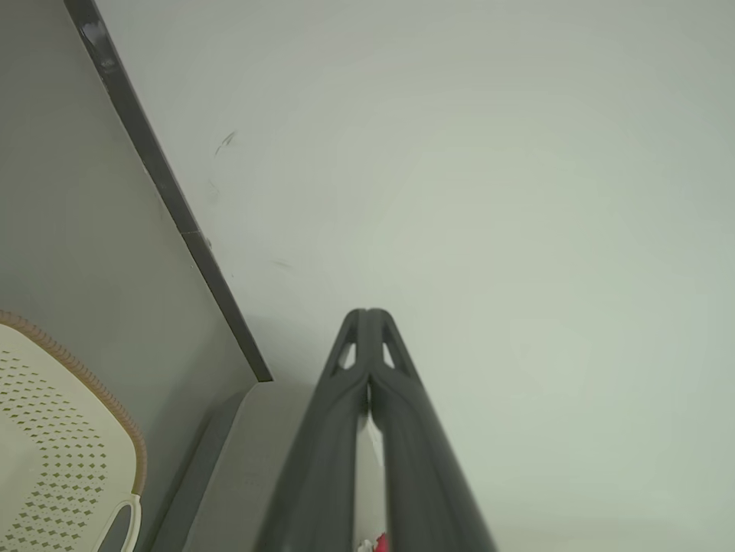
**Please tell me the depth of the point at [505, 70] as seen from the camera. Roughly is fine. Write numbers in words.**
fifty-two centimetres

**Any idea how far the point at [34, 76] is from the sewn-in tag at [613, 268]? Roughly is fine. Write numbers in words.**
no sewn-in tag in this image

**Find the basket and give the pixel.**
[13, 430]

